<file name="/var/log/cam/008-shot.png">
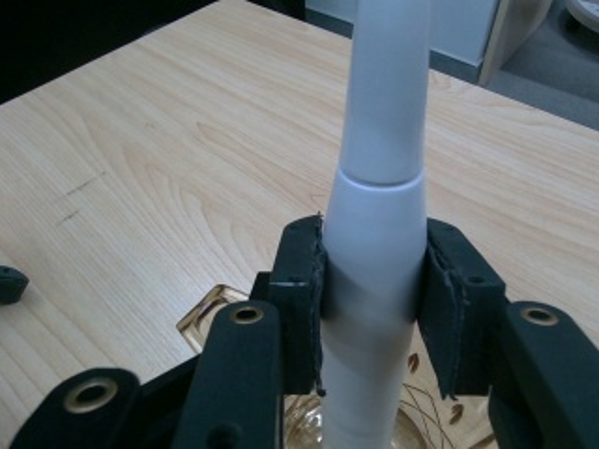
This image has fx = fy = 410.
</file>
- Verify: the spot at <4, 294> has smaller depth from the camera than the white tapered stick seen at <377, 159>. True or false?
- False.
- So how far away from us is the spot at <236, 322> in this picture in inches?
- Somewhere near 2.7 inches.
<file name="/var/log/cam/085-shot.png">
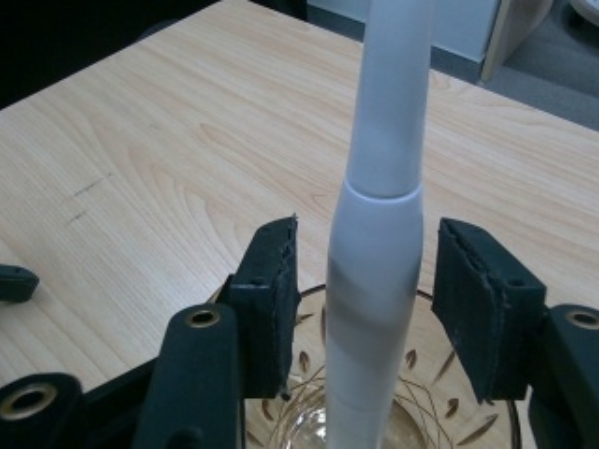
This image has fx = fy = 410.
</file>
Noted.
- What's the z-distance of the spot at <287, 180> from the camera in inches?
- Roughly 11.7 inches.
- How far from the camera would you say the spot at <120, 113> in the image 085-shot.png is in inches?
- Looks like 14.4 inches.
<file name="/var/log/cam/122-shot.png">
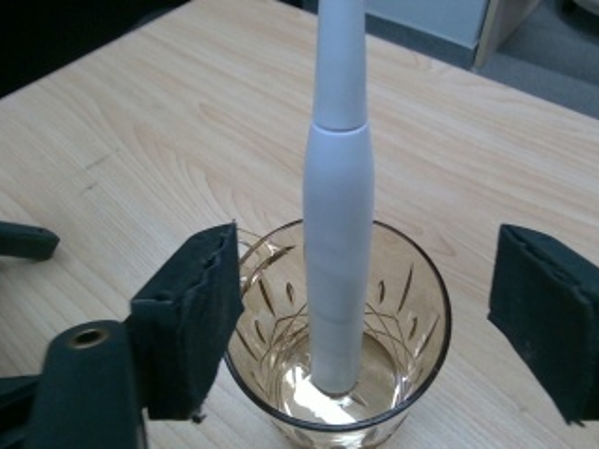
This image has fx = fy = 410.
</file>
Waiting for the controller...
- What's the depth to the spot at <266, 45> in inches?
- That's 16.7 inches.
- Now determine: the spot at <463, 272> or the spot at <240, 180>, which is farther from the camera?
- The spot at <240, 180>, by depth.
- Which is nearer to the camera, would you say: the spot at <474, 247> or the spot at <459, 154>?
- the spot at <474, 247>
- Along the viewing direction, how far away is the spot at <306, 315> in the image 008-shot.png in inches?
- The camera is 2.9 inches from the spot at <306, 315> in the image 008-shot.png.
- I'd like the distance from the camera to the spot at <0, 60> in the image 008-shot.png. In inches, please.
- About 47.7 inches.
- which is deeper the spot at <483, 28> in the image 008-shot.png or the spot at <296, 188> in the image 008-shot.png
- The farther one is the spot at <483, 28> in the image 008-shot.png.
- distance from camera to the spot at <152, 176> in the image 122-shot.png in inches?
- Depth: 12.7 inches.
